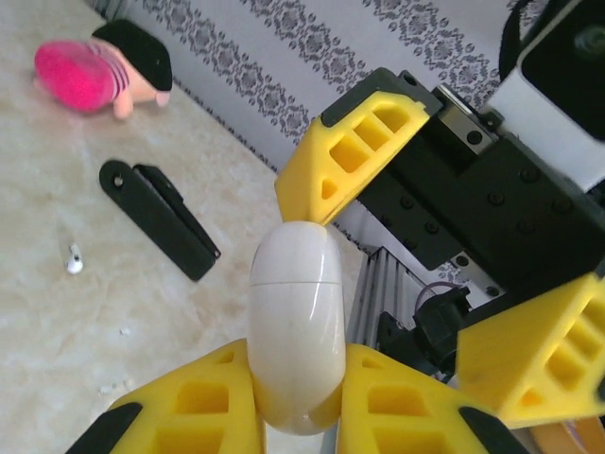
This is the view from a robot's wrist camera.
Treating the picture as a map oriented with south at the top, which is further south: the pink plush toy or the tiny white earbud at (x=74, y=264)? The pink plush toy.
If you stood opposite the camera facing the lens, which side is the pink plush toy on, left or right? Right.
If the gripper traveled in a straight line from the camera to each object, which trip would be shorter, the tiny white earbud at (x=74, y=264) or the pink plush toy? The tiny white earbud.
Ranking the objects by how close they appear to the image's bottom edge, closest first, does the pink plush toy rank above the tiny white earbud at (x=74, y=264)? No.
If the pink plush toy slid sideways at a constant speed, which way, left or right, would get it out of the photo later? Right.
